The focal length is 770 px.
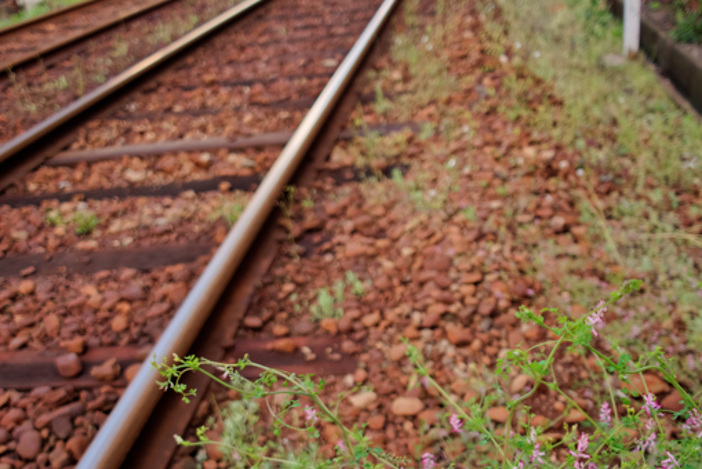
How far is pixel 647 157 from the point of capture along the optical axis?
4.30 meters

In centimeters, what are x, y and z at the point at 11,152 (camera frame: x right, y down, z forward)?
(-223, -53, 520)

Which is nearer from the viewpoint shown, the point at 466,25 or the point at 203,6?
the point at 466,25

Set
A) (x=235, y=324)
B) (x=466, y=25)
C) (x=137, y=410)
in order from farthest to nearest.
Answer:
(x=466, y=25)
(x=235, y=324)
(x=137, y=410)

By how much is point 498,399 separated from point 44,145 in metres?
4.12

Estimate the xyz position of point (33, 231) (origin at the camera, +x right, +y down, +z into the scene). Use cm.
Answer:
(-173, -1, 428)

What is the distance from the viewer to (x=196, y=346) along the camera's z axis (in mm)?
2942

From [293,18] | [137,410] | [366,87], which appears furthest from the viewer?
[293,18]

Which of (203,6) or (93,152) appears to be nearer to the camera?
(93,152)

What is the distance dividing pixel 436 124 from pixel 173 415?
3219mm

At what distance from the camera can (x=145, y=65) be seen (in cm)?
725

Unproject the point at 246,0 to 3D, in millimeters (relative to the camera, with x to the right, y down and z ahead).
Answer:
(-1483, -3314, 11334)

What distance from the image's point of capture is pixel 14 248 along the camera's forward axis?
411 centimetres

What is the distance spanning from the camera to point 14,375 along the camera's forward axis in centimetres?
299

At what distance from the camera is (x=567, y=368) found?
8.62ft

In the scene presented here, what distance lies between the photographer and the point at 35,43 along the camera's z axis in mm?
9461

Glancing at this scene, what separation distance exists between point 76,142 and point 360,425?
3.96m

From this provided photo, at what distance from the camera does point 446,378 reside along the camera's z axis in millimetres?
2700

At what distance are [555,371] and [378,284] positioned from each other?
3.26 feet

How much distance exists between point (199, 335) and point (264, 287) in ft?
1.72

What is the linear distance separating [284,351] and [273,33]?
655 centimetres

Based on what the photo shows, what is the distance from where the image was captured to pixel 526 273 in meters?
3.27
